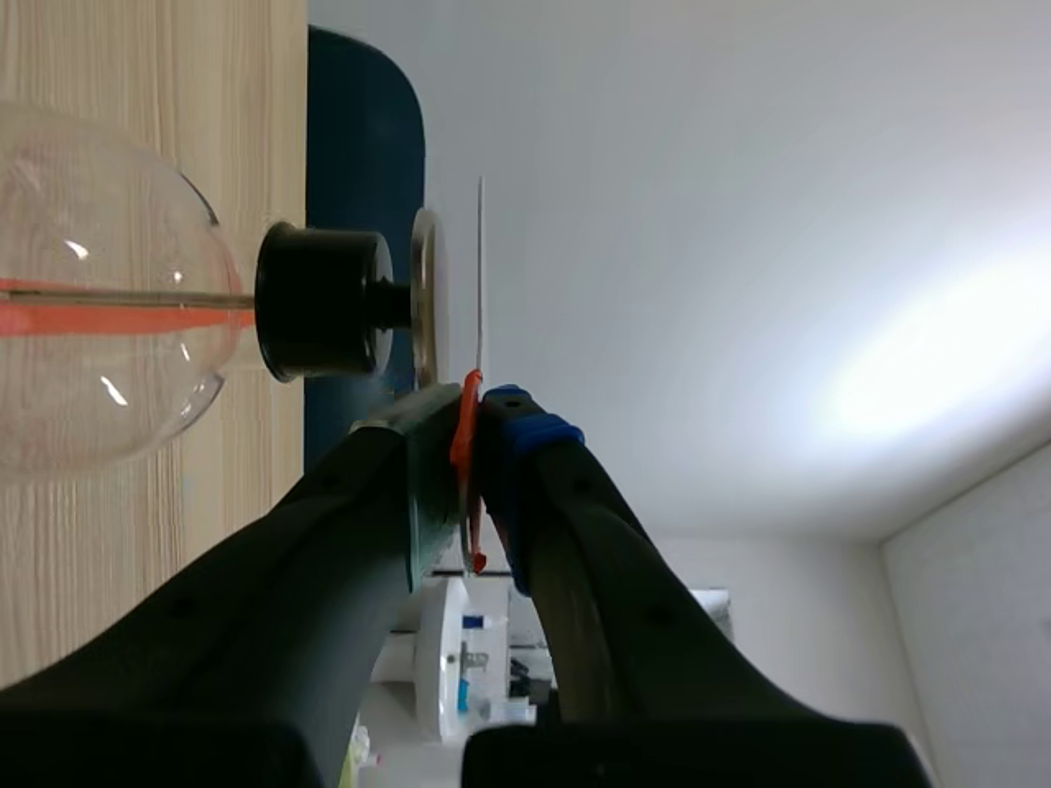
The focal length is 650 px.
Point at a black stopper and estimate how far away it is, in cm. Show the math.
Location: (330, 304)
Edges: (255, 302), (409, 302)
Apparent size = 409 - 255 = 154 px
Actual size ~ 3.7 cm
Depth = focal length * actual size / apparent size = 650 * 3.7 / 154 = 15.6 cm
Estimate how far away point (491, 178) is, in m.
1.082
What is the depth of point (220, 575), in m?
0.069
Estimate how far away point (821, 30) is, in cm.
86.0
